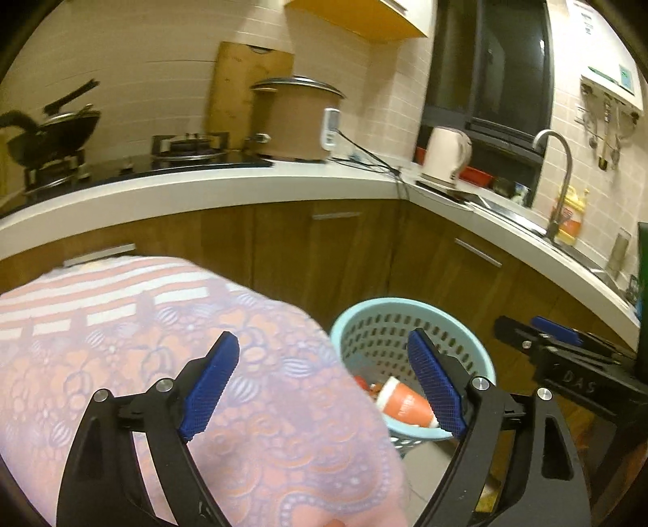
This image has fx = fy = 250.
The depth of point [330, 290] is 0.699 meters.
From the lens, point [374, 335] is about 0.449 meters away.
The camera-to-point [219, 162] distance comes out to 0.443 meters.
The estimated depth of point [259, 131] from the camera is 0.572 meters.
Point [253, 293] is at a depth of 0.310 meters.
